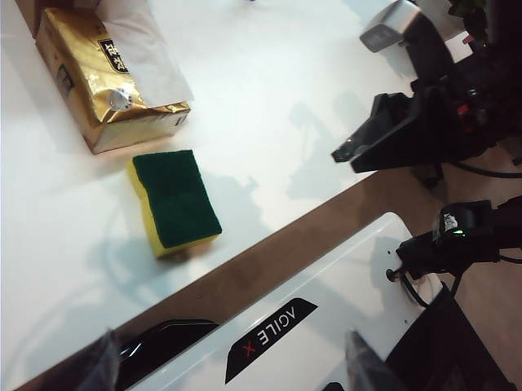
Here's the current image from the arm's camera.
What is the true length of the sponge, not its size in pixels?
Approx. 104 millimetres.
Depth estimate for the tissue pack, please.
Approx. 358 millimetres.
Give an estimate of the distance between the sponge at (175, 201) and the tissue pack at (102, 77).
Approx. 139 millimetres.
